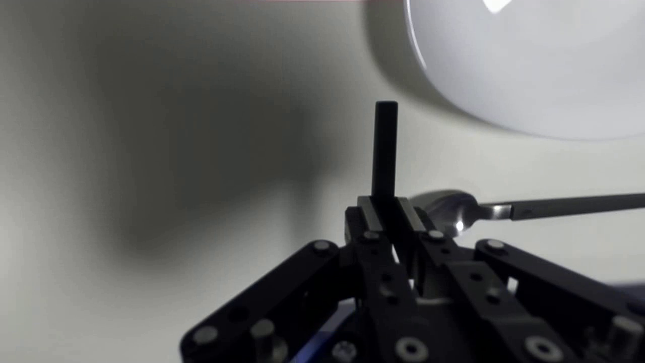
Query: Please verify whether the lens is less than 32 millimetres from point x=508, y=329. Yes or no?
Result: No
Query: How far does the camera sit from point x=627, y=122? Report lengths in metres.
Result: 0.212 metres
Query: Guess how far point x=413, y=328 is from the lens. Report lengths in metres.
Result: 0.076 metres
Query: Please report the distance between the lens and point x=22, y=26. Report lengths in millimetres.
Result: 212 millimetres
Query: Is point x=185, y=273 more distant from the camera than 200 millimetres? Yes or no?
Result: Yes
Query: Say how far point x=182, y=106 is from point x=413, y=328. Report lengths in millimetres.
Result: 210 millimetres
